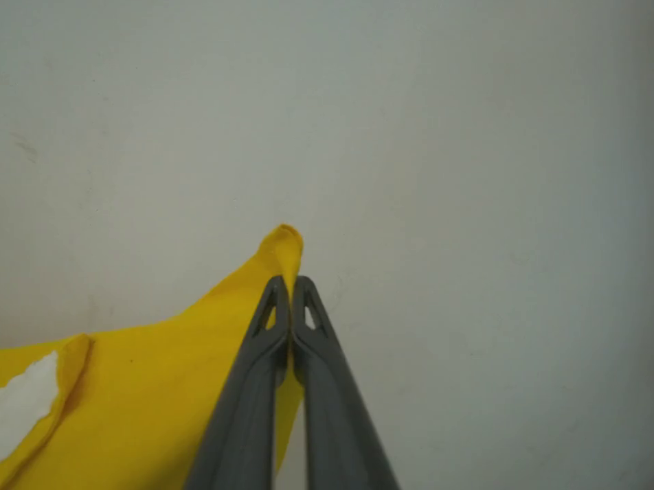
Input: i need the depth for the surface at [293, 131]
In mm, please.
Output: 287
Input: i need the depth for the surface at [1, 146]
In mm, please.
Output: 243
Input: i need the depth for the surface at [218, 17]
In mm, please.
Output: 258
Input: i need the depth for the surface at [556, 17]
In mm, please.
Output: 303
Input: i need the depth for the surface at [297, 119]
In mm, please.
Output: 285
